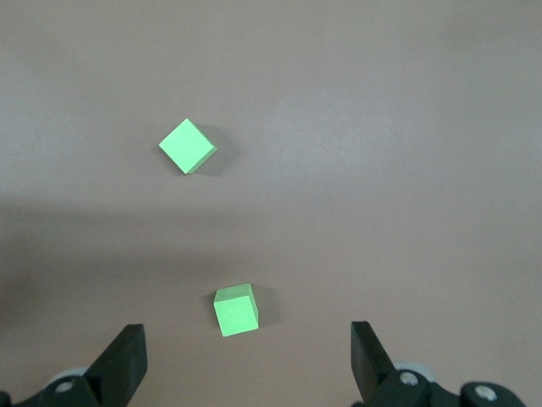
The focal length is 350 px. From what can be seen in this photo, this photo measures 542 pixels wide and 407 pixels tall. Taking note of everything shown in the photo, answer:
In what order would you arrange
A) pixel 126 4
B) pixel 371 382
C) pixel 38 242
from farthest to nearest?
pixel 38 242 → pixel 126 4 → pixel 371 382

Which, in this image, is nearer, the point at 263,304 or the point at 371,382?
the point at 371,382

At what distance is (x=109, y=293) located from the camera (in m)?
0.617

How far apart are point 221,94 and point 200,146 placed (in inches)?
4.53

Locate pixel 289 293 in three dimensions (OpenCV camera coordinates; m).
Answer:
(0.034, 0.161, 0.625)

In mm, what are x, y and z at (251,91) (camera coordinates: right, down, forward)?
(-34, -189, 587)

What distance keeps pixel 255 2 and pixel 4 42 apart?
419 mm

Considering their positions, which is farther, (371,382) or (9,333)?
(9,333)

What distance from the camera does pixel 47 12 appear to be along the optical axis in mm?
566

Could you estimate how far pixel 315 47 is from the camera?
58.1 cm

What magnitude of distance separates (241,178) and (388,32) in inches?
13.81

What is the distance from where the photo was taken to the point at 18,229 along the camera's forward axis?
1.971ft

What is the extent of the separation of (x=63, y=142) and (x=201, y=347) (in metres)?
0.432

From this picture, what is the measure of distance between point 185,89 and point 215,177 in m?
0.155

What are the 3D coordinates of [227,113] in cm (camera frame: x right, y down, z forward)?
(-7.3, -15.3, 59.0)

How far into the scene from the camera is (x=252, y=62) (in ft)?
1.909

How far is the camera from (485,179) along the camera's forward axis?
612 mm

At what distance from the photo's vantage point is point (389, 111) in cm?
59.6

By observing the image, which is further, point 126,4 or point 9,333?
point 9,333

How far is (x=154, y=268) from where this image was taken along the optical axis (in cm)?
61.4

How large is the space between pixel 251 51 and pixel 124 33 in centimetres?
21.2

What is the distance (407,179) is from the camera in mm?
609

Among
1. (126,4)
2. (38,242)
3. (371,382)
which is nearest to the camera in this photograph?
(371,382)
